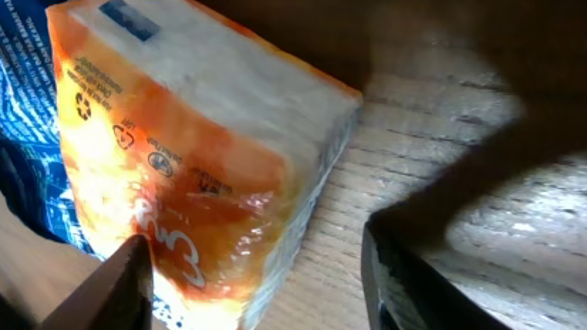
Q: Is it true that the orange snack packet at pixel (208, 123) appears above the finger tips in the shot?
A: yes
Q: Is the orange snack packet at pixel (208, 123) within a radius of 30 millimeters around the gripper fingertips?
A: no
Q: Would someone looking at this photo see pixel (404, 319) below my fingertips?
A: yes
